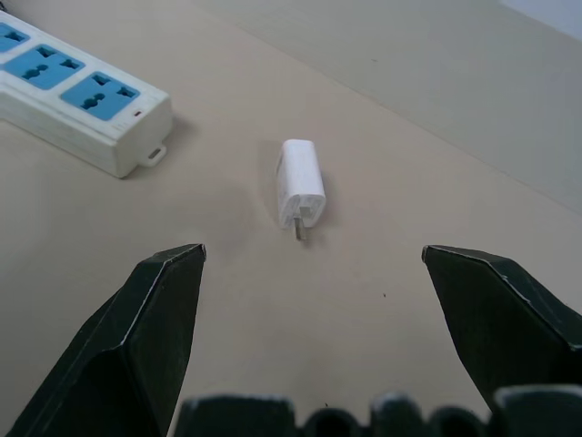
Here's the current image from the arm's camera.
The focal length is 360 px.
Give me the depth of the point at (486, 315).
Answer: Close to 7.4 centimetres.
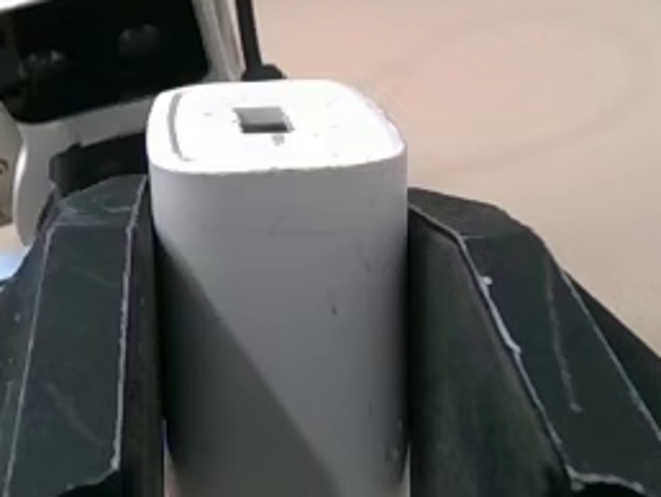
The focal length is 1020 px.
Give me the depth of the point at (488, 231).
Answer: Close to 8.2 centimetres.
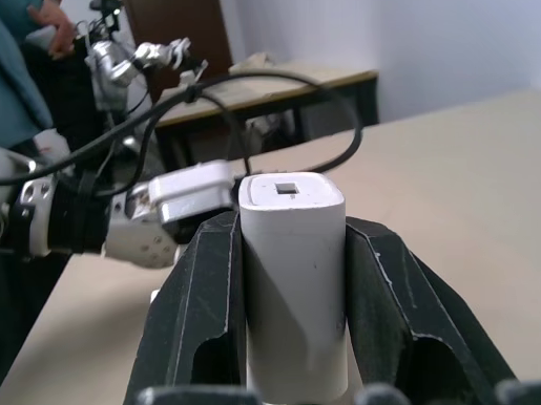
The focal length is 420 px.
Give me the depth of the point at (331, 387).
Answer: Close to 9.4 centimetres.
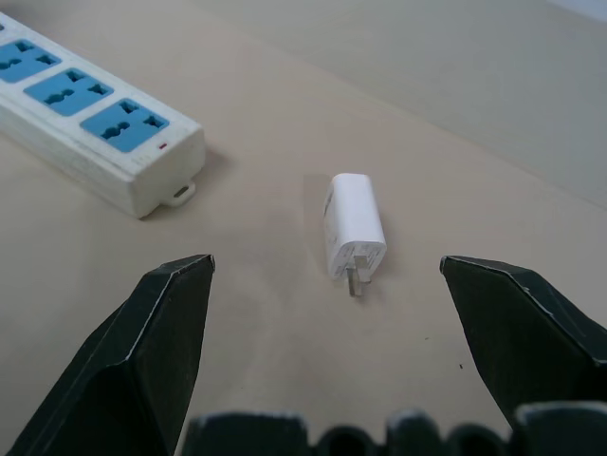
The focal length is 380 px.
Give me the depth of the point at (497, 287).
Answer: Close to 7.8 centimetres.
